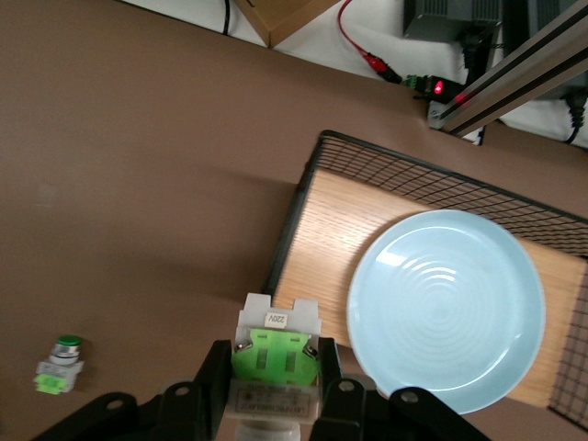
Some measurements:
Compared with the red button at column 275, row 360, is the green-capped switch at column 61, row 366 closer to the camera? Nope
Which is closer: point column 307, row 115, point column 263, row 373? Point column 263, row 373
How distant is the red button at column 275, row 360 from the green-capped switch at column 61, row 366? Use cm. 42.3 centimetres
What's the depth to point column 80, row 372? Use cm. 46.6 centimetres
